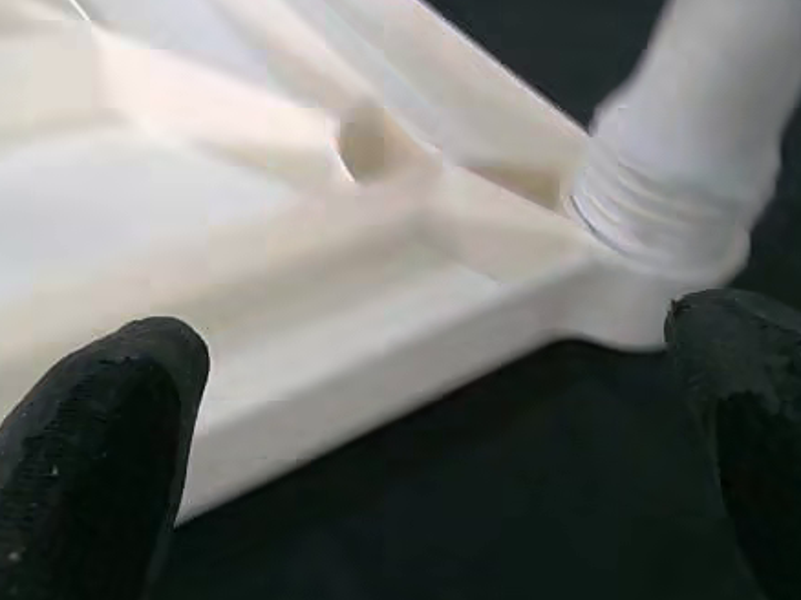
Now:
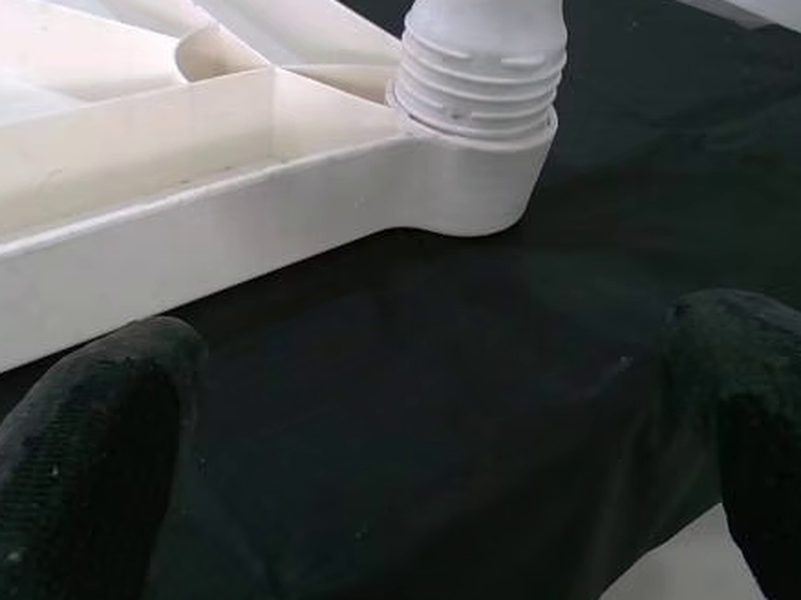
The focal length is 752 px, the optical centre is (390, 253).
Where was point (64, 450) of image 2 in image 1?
on the gripper
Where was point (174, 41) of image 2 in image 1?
[334, 123]
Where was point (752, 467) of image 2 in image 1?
on the gripper
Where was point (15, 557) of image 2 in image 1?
on the gripper
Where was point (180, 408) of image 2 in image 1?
on the gripper
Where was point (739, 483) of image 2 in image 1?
on the gripper
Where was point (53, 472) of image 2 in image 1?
on the gripper
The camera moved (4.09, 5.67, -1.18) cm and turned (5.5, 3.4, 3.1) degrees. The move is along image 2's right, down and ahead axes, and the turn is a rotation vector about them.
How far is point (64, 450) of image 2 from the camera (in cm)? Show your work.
Match in image 1: it moves with the camera, so can't triangulate
Estimated depth ≈ 6.8 cm
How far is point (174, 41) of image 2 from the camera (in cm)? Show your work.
Match in image 1: (334, 123)
Lens distortion: small
Without the rotation = (334, 123) rotated by (-5.5, -3.4, -3.1) degrees = (285, 200)
Parallax in y = 200 - 41 = 159 px
Pixels from centre = 200 - 253 = -53 px
Depth = (focal length · move down - pixels from centre · move ahead) / parallax = (752 · 5.67 - (-53) · (-1.18)) / 159 = (4263.84 - 62.54) / 159 = 4201.3 / 159 = 26.4 cm
